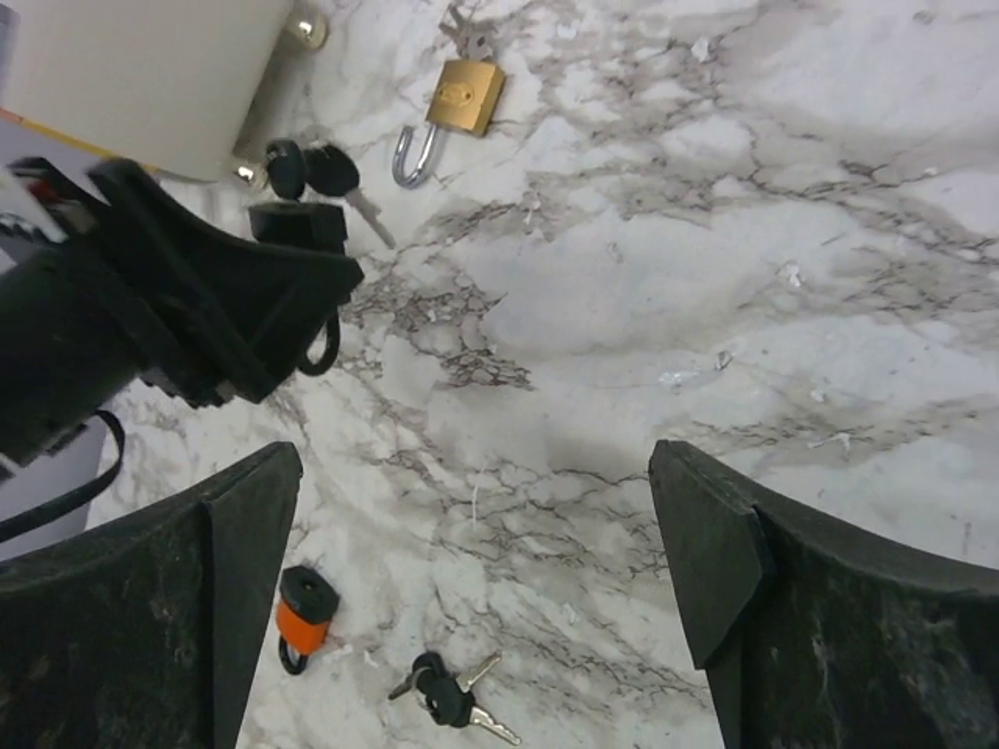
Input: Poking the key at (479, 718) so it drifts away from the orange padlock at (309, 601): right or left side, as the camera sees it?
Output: left
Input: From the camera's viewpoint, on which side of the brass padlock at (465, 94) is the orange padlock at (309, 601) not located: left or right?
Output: right
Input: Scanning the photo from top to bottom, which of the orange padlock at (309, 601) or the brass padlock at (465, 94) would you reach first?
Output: the brass padlock
